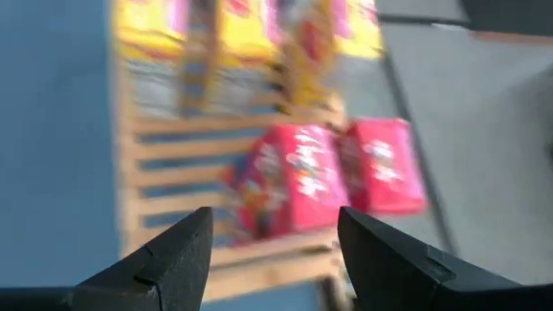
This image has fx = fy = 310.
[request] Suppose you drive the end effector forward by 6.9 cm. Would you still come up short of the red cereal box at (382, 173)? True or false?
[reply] true
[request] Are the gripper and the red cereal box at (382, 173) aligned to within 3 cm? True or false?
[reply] false
